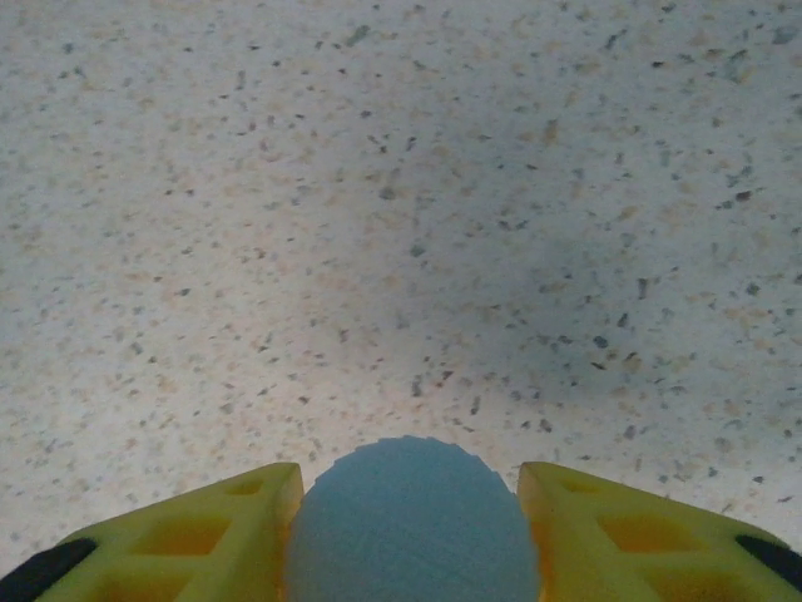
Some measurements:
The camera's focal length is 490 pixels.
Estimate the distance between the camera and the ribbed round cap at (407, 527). The estimated depth of the ribbed round cap at (407, 527) from the camera is 73 millimetres.
